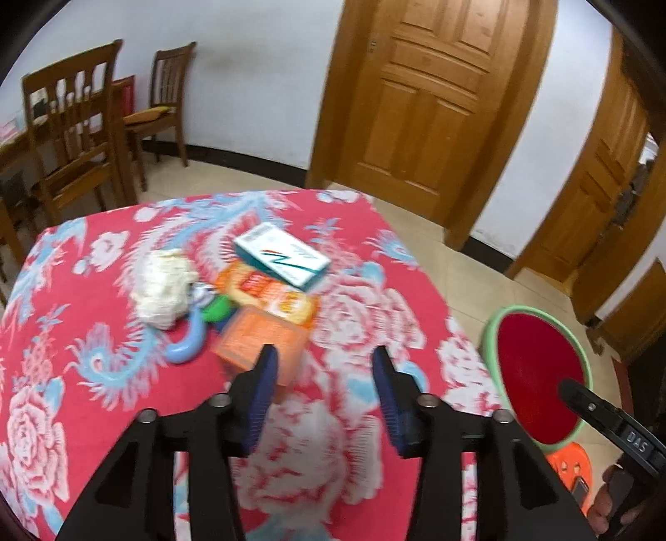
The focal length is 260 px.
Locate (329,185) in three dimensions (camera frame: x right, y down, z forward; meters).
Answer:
(0.012, -0.618, 1.525)

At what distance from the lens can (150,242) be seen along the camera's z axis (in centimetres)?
24.8

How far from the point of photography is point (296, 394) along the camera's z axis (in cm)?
17.7

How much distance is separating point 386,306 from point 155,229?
0.29m

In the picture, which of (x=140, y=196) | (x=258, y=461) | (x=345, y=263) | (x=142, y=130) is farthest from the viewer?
(x=140, y=196)

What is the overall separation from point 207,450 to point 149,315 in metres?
0.15

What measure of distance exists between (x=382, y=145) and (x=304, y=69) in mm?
629

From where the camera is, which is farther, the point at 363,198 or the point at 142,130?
the point at 142,130

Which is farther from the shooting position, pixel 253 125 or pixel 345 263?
pixel 253 125

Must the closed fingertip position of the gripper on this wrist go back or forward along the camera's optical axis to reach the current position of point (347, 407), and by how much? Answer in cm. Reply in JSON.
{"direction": "forward", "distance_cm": 4.7}

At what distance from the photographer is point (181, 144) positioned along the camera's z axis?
1.34 meters

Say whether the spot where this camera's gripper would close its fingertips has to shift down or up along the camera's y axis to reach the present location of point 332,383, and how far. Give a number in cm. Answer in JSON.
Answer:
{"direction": "down", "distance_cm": 4.1}

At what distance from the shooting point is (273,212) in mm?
324

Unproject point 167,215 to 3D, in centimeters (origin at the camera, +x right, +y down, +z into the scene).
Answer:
(-21.0, -9.1, 28.4)

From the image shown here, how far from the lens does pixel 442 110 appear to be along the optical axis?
1048 mm

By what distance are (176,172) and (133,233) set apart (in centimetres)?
158.8

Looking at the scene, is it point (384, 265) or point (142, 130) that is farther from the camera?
point (142, 130)

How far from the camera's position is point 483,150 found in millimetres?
1077

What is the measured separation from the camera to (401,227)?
138.5 cm

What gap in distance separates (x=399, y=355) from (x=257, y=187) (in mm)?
1437

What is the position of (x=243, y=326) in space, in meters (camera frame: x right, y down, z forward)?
(-0.054, 0.027, 0.158)

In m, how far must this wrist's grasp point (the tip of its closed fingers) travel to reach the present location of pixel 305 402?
0.07

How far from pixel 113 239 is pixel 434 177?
1.53 m

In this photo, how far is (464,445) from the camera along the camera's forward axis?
0.06 m

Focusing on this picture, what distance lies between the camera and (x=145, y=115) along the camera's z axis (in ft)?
3.31

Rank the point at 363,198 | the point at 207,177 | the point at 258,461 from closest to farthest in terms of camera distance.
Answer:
the point at 258,461 < the point at 363,198 < the point at 207,177

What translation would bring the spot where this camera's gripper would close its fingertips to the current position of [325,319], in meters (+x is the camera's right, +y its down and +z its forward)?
(-0.001, -0.004, 0.098)
